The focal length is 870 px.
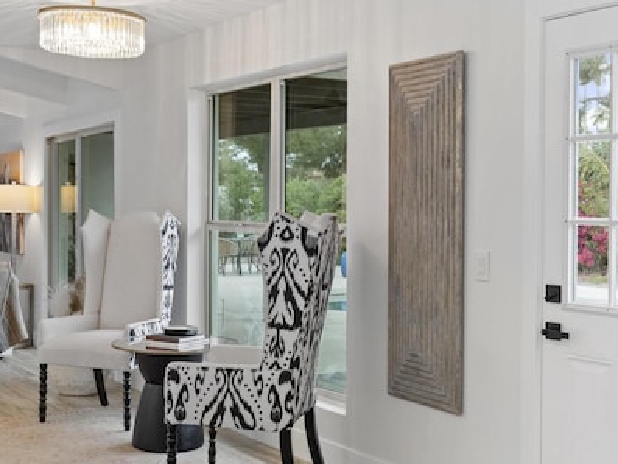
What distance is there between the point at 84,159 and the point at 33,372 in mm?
1918

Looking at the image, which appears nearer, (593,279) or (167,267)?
(593,279)

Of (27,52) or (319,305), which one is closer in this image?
(319,305)

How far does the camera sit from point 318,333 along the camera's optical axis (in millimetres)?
3986

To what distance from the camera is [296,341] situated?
12.3 ft

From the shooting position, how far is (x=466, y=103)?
366cm

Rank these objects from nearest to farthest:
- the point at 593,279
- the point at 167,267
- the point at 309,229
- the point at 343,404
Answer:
1. the point at 593,279
2. the point at 309,229
3. the point at 343,404
4. the point at 167,267

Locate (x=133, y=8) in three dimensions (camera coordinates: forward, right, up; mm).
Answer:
(4936, -1001, 1271)

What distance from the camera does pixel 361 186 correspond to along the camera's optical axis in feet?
14.0

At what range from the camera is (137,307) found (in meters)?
5.73

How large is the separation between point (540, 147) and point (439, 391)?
1.15m

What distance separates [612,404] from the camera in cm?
309

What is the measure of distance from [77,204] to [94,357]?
2.97 meters

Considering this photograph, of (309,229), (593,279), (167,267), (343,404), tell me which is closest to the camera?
(593,279)

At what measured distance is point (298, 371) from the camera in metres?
3.78

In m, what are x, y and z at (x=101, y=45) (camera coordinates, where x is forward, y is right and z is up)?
(4.40, -1.05, 0.94)

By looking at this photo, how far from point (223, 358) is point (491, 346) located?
1456mm

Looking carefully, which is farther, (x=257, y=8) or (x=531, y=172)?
(x=257, y=8)

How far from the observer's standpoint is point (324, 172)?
476cm

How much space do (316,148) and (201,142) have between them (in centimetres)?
124

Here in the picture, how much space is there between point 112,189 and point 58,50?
2.80 metres

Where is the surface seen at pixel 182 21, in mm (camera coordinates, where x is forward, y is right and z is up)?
(5283, -768, 1283)

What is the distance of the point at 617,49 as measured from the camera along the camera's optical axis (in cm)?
306
